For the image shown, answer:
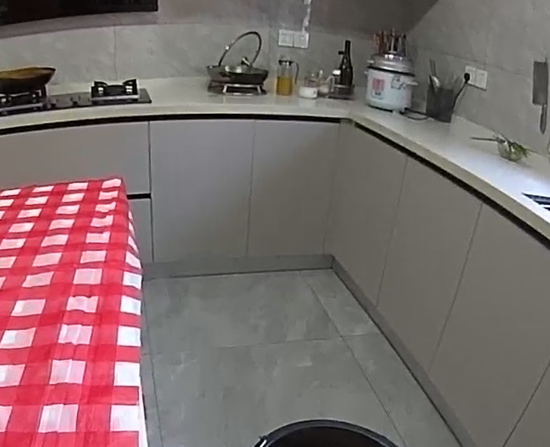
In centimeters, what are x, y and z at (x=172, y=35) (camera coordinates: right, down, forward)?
(-46.2, -94.6, 221.6)

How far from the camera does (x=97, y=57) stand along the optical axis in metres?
2.147

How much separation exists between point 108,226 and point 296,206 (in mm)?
1574

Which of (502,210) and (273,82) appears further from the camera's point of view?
(273,82)

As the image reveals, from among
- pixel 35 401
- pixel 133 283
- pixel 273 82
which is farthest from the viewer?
pixel 273 82

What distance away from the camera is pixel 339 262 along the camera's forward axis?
2268 millimetres

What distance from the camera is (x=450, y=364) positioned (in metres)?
1.468

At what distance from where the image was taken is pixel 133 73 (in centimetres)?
223.5

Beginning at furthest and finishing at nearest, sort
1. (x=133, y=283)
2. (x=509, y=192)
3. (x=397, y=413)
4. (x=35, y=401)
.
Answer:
1. (x=397, y=413)
2. (x=509, y=192)
3. (x=133, y=283)
4. (x=35, y=401)

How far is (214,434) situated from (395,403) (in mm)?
656

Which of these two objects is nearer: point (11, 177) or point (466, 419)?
point (466, 419)

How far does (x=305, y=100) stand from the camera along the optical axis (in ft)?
7.257

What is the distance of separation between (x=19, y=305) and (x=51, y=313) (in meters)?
0.044

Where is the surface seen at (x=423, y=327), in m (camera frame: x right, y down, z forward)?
(0.537, 0.348, 1.628)

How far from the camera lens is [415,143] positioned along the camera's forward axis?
1.630m

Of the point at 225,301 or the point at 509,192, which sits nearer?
the point at 509,192

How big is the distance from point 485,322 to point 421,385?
44.2 centimetres

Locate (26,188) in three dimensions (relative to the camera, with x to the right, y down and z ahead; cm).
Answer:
(-43.9, -8.0, 78.3)

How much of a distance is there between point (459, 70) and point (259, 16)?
99.9cm

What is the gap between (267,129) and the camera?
6.506ft

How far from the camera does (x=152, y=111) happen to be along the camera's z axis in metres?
1.825

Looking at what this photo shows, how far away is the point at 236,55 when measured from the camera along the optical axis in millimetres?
2323

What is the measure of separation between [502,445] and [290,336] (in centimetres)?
92.8
